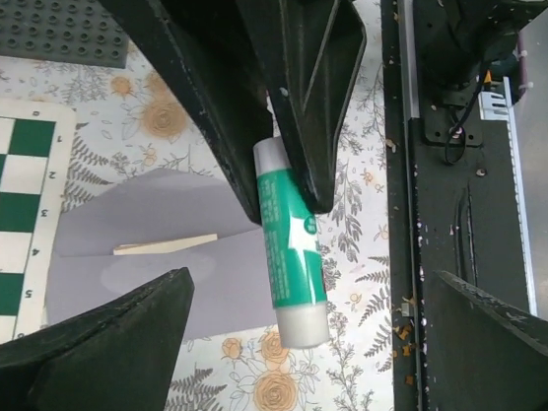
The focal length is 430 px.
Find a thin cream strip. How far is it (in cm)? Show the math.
Location: (165, 244)
Endpoints: (113, 253), (216, 240)
Size in the image = √((216 - 113)² + (253 - 240)²) = 104 px
True size ≈ 9.4 cm
Depth = focal length × true size / size in the image = 430 × 9.4 / 104 = 38.9 cm
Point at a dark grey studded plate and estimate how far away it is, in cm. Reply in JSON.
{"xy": [56, 26], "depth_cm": 42.6}
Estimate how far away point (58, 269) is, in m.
0.380
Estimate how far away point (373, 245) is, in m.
0.436
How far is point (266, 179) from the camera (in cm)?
14.9
